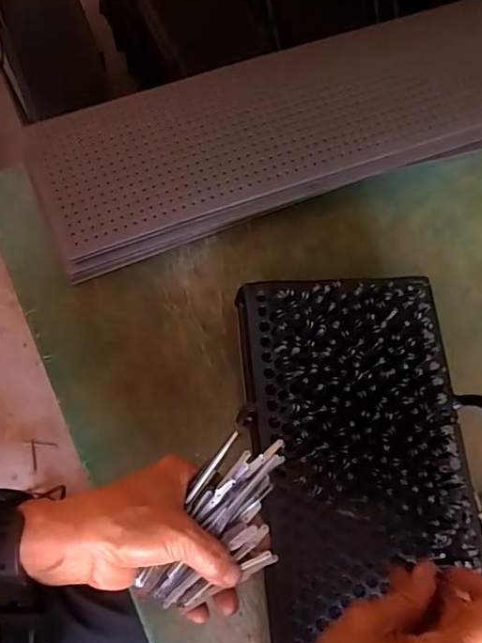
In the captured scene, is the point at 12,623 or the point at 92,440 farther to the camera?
the point at 92,440

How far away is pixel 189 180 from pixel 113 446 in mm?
234

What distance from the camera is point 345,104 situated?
20.02 inches

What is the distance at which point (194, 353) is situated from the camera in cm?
44.1

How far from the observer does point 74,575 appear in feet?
0.876

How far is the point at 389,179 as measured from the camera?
533mm

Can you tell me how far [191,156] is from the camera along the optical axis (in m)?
0.471

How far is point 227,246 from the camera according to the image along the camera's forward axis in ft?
1.605

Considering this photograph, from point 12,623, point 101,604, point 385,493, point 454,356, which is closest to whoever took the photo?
point 12,623

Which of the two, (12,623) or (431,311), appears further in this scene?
(431,311)

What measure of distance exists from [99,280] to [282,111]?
0.721 feet

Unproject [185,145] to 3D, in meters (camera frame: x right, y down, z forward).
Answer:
(-0.052, -0.148, 0.473)

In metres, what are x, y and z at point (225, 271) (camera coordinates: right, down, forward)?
(-0.018, -0.041, 0.481)

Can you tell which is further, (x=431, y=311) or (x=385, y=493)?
(x=431, y=311)

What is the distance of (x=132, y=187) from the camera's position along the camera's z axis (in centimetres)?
45.6

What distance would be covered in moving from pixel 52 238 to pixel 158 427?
183mm

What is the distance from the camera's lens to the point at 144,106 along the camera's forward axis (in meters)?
0.489

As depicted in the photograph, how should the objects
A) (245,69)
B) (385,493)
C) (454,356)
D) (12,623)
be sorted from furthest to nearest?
(245,69) > (454,356) > (385,493) > (12,623)

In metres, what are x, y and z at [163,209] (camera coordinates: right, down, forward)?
(-0.070, -0.091, 0.454)

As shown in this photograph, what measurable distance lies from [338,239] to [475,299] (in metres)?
0.132

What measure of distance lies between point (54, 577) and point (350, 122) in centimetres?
43.9

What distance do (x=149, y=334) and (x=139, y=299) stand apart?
3.3 cm

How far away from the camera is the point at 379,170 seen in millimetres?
512
